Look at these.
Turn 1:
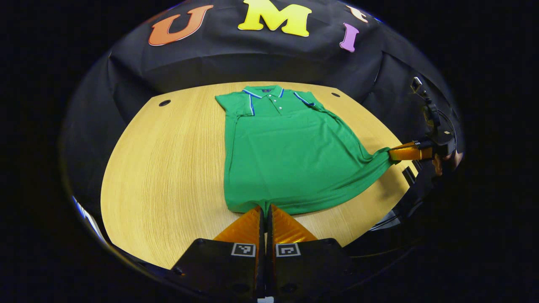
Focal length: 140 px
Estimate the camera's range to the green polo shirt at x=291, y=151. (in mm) 265
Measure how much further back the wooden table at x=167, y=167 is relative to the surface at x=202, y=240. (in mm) 146
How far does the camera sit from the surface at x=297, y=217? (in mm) 180
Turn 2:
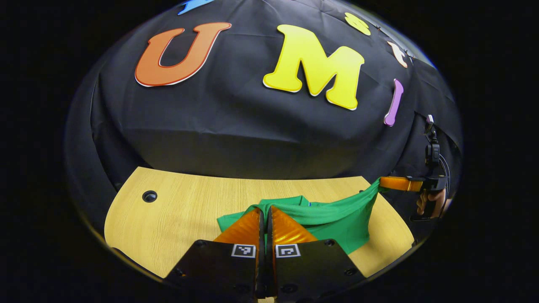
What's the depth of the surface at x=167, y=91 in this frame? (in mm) 260
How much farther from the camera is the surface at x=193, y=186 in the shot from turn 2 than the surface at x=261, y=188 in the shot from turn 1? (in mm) 151
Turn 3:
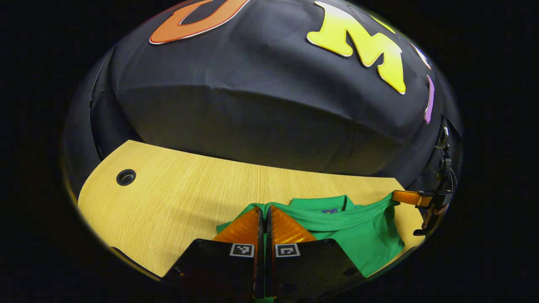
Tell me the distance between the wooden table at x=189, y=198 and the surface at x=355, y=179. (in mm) 413
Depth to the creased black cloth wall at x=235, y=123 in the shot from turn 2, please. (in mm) 346
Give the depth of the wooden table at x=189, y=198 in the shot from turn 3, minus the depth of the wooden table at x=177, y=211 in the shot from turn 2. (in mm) -79
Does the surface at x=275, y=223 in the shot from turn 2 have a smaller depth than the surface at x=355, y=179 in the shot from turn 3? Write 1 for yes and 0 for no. 1
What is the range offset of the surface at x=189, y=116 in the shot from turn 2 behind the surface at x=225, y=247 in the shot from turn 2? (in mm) 250
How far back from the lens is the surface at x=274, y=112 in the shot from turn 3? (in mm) 236
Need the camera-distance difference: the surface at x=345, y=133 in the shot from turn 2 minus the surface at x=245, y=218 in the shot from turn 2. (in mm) 309
